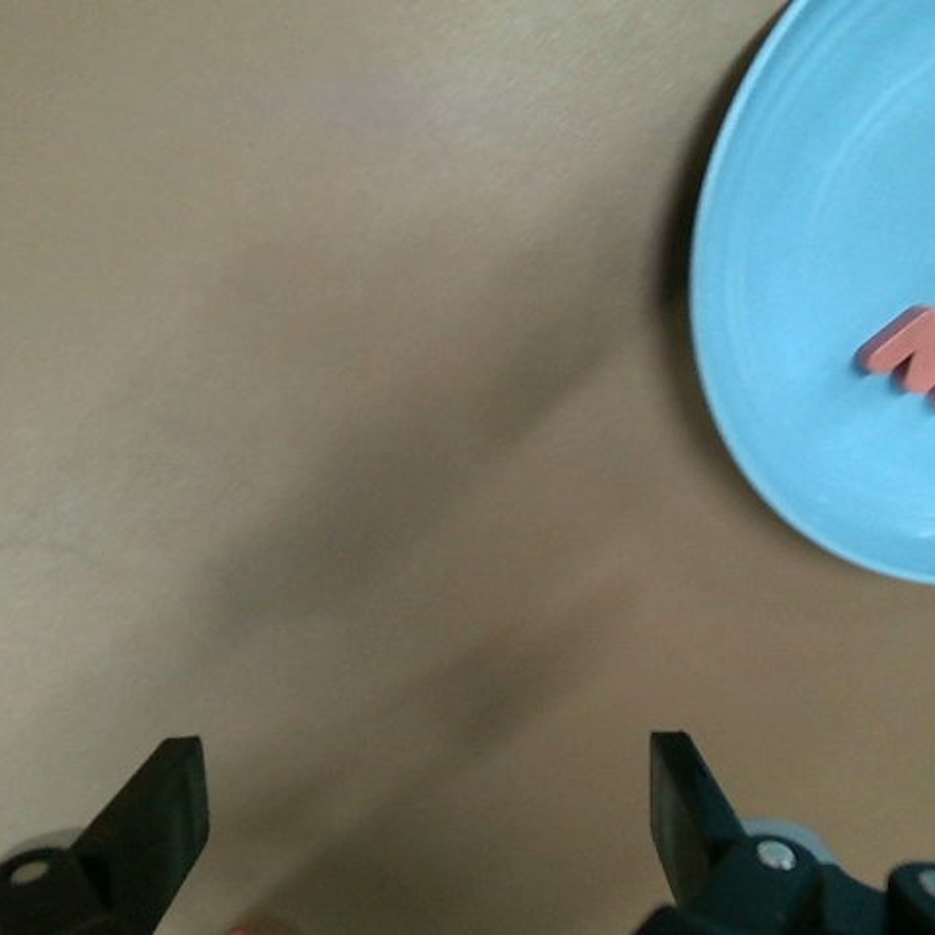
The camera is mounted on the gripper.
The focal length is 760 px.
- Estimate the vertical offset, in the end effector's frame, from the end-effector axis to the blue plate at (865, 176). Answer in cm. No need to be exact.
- up by 14 cm
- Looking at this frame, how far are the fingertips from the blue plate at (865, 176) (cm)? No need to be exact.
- approx. 19 cm
